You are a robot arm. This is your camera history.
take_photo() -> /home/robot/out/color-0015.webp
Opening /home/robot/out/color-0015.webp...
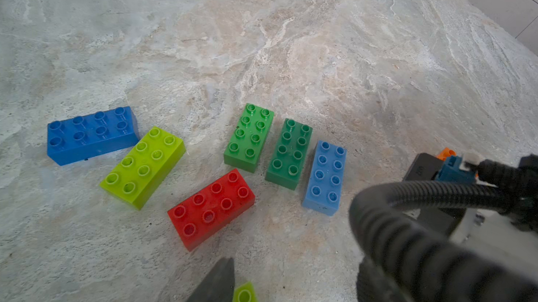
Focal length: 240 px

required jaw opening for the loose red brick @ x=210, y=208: 3.3 cm
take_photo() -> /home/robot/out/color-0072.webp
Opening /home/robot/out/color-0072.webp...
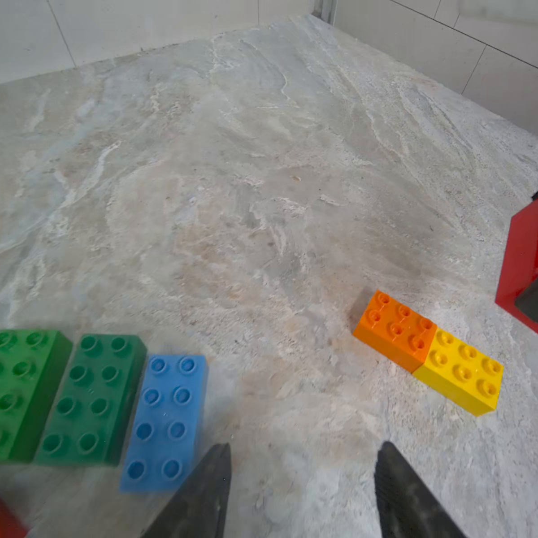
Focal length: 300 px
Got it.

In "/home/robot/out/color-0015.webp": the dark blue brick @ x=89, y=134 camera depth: 21.1 cm
